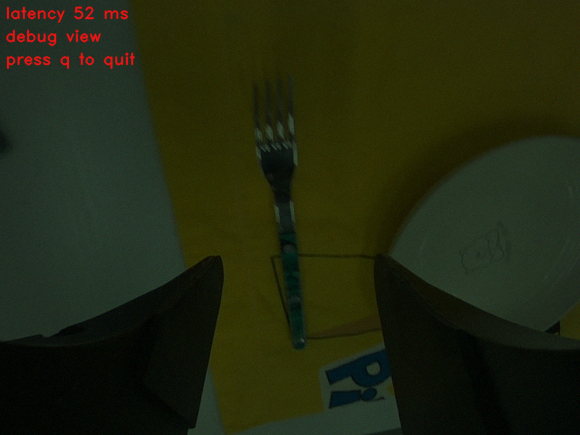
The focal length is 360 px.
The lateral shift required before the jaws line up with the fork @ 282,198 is ten millimetres to the left.
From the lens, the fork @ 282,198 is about two hundred thirty-two millimetres away.
